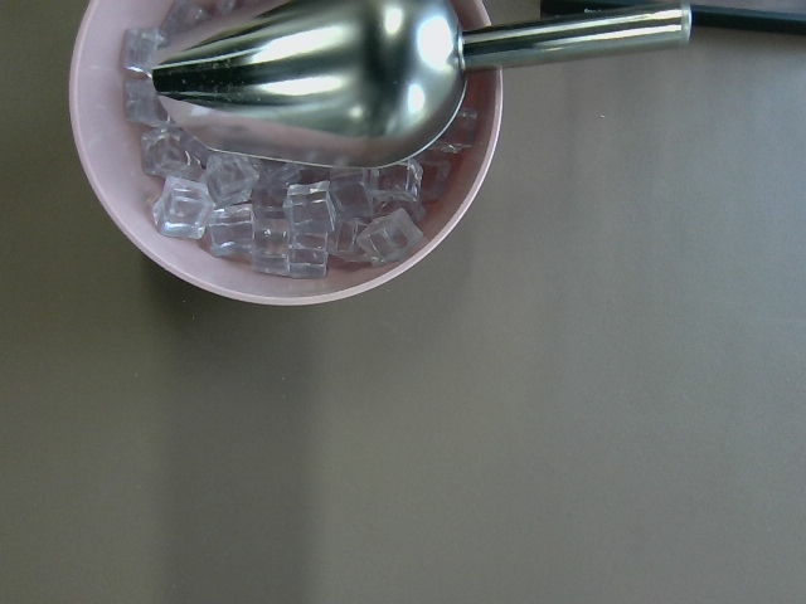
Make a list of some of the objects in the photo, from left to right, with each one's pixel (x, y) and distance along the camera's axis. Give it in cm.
pink bowl: [107, 146]; 28.0 cm
clear ice cube: [139, 49]; 28.5 cm
clear ice cube: [142, 105]; 29.4 cm
clear ice cube: [164, 152]; 30.1 cm
clear ice cube: [184, 208]; 29.4 cm
clear ice cube: [229, 230]; 31.0 cm
clear ice cube: [231, 179]; 30.2 cm
clear ice cube: [270, 249]; 31.2 cm
clear ice cube: [302, 262]; 31.3 cm
clear ice cube: [307, 208]; 30.4 cm
metal ice scoop: [329, 82]; 25.6 cm
clear ice cube: [341, 244]; 30.9 cm
clear ice cube: [351, 198]; 30.1 cm
clear ice cube: [391, 238]; 29.6 cm
clear ice cube: [403, 180]; 29.7 cm
clear ice cube: [436, 165]; 32.0 cm
clear ice cube: [460, 135]; 30.0 cm

